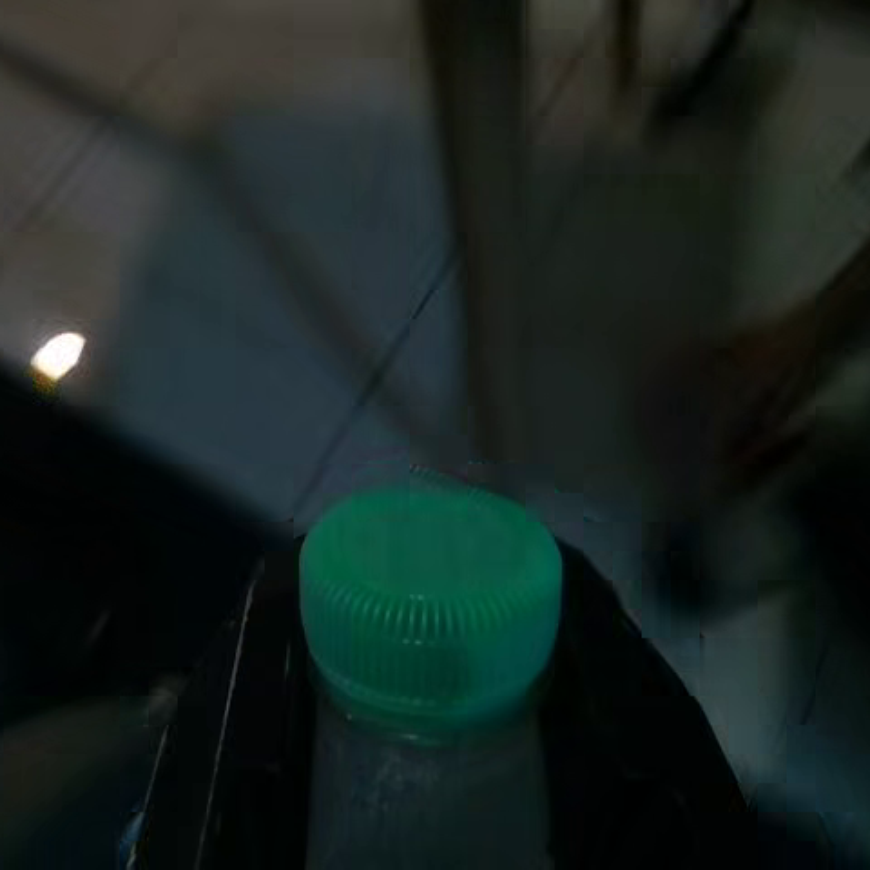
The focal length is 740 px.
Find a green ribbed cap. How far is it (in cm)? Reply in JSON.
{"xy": [430, 584], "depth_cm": 6.7}
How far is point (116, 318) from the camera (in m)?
0.916
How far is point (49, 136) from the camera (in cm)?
104.0
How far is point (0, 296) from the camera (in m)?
0.952
